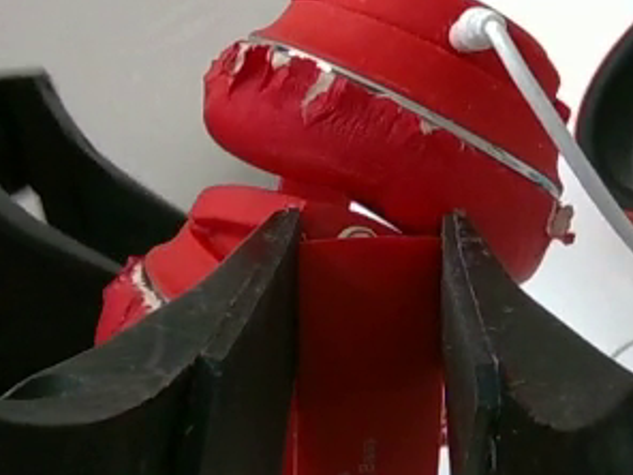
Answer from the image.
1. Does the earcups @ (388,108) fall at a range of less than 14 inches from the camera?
Yes
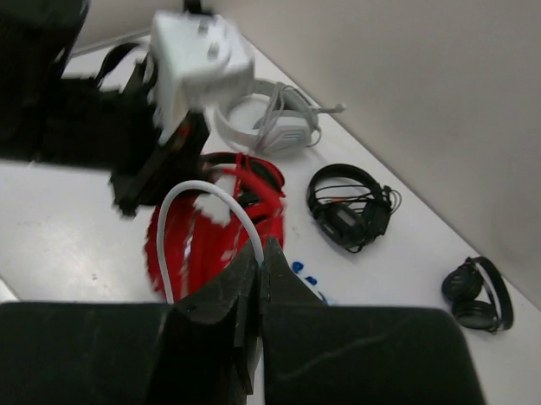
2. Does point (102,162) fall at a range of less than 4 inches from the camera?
No
